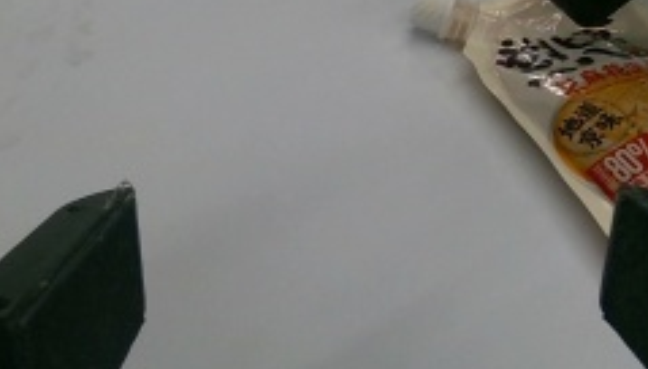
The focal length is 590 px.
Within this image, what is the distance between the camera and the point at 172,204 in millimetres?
206

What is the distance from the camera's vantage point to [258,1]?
286 millimetres

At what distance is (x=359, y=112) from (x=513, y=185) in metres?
0.07

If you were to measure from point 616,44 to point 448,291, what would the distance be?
13.4 centimetres

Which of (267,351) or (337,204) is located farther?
(337,204)

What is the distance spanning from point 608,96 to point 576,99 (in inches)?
0.42

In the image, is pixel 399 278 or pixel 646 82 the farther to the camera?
pixel 646 82

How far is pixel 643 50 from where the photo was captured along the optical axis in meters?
0.24

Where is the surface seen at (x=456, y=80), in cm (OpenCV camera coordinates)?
(5.5, -4.3, 24.4)

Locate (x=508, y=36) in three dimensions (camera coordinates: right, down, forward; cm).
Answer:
(7.7, -6.2, 24.8)

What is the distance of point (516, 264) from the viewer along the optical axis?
0.610 ft

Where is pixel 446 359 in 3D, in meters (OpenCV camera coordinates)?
(0.034, 0.049, 0.166)

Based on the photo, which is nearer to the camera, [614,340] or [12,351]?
[12,351]

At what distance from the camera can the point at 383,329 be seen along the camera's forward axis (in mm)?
173

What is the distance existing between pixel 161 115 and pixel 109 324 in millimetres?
162

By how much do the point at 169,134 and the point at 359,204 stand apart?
81 mm

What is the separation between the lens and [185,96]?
0.796 ft

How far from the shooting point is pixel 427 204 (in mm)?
202

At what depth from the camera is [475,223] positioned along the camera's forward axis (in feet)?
0.65

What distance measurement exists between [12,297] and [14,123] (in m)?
0.20

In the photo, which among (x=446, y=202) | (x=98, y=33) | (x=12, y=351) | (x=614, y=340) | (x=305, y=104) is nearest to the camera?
(x=12, y=351)

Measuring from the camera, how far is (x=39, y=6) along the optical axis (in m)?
0.29

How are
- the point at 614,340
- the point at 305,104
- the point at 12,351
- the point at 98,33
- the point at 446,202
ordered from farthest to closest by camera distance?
1. the point at 98,33
2. the point at 305,104
3. the point at 446,202
4. the point at 614,340
5. the point at 12,351
